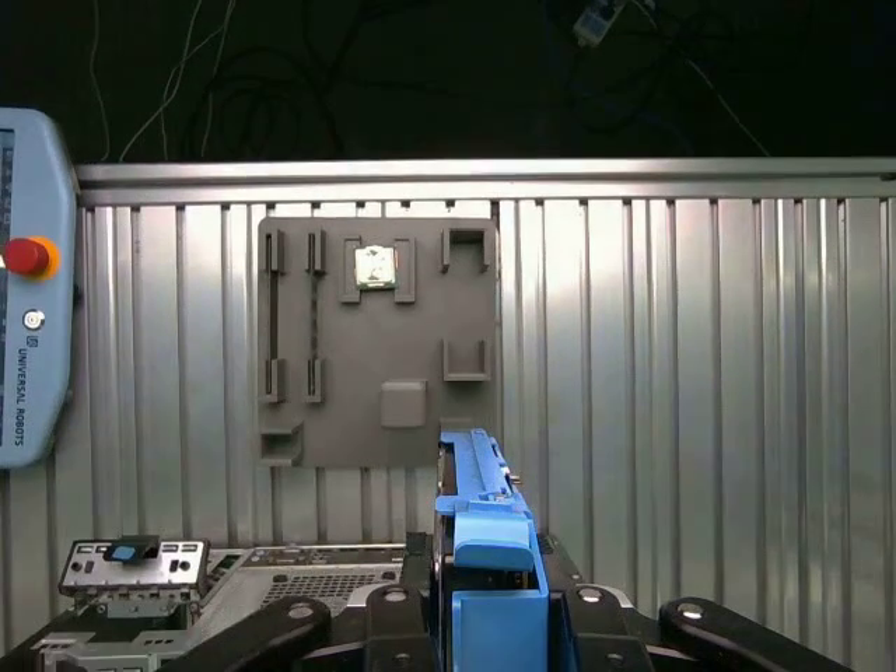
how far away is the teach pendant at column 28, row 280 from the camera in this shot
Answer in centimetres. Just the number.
44.9
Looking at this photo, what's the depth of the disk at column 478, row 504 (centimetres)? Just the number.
13.8
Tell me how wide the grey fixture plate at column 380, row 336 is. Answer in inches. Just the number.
8.2
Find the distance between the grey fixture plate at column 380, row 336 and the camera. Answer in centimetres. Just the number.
48.4
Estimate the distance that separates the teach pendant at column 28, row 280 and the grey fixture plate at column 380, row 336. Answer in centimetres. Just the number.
29.0
